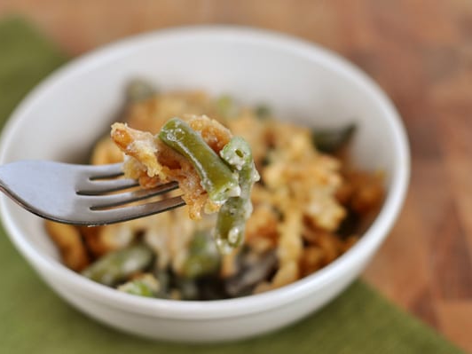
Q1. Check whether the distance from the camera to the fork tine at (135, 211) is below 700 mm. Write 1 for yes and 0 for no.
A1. 1

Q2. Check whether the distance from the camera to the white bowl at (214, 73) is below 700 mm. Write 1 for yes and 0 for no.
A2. 1

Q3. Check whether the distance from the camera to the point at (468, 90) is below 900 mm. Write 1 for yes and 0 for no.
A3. 1

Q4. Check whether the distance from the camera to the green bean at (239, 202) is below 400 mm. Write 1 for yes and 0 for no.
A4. 1

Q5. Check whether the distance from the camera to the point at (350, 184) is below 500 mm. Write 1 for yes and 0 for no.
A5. 1

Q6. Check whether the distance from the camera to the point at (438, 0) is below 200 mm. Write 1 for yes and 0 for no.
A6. 0

